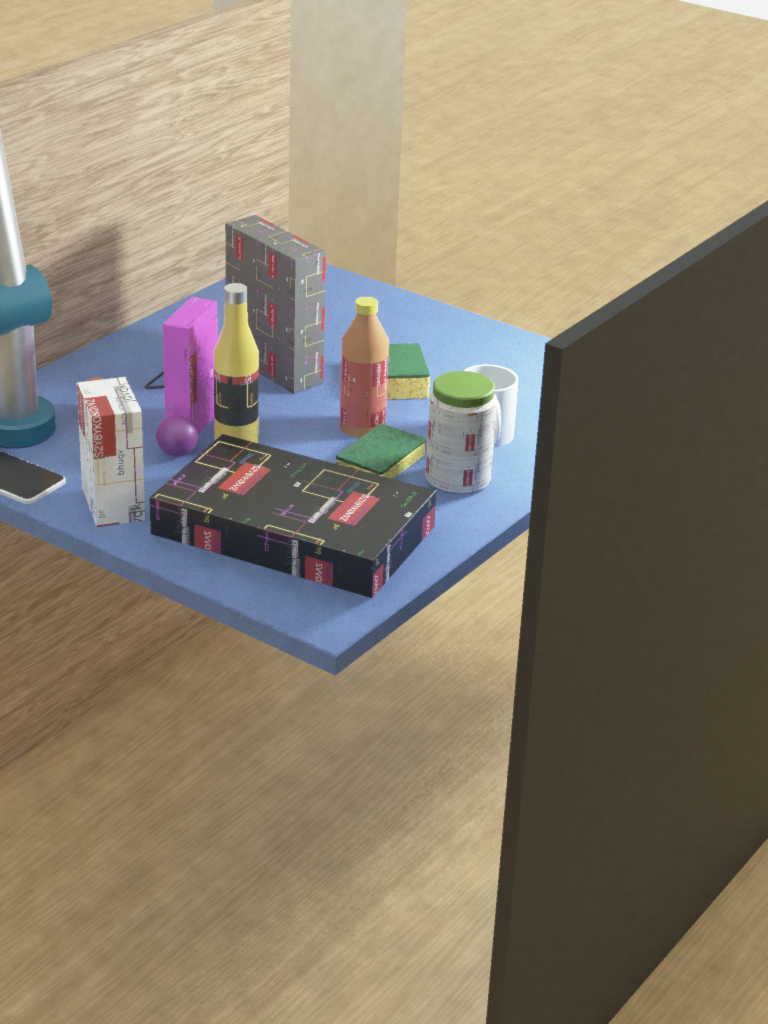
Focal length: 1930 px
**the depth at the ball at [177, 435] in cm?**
It's 258 cm away.

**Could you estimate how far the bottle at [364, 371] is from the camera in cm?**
Looks like 263 cm.

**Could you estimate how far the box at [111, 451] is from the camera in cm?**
The depth is 240 cm.

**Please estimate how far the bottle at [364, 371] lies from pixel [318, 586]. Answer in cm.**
Somewhere around 40 cm.

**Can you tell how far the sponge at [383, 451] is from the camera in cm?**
It's roughly 259 cm from the lens.

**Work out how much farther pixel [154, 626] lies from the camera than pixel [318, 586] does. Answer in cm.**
Pixel [154, 626] is farther by 93 cm.

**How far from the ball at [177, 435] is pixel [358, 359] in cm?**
It comes to 27 cm.

